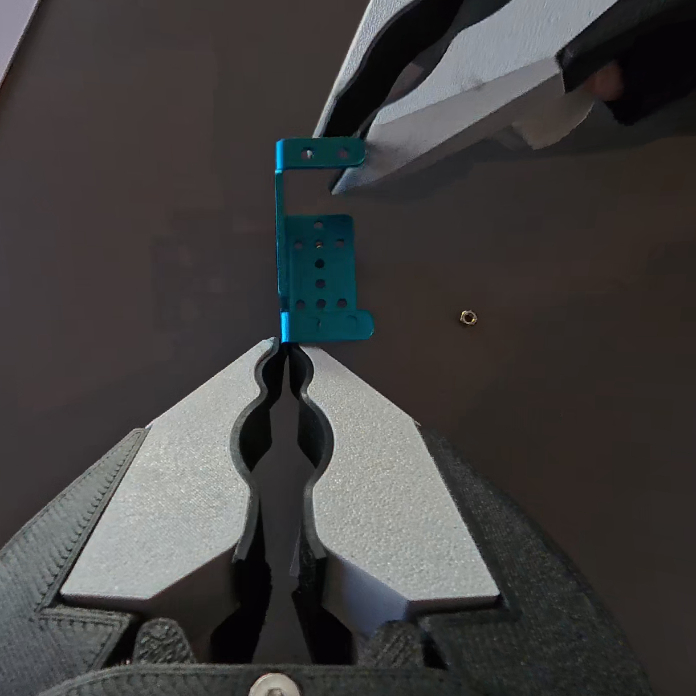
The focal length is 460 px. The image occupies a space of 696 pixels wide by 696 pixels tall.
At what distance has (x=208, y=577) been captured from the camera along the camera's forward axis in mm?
63

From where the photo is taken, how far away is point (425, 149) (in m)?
0.135

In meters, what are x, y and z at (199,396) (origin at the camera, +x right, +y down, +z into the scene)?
(-0.036, 0.012, 0.101)

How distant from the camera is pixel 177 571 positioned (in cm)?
6.2

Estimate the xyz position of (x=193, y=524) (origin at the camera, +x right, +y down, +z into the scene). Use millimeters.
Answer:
(-26, 29, 70)

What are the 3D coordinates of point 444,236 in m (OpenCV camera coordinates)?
(0.032, -0.039, 0.179)

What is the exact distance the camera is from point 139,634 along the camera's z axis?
0.177 ft

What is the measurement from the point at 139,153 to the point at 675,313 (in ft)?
0.672

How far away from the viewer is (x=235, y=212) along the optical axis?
0.573 ft

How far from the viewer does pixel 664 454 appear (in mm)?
165

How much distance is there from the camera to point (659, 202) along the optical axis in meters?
0.188

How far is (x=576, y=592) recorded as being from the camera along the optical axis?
0.067m

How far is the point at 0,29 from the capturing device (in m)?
0.186
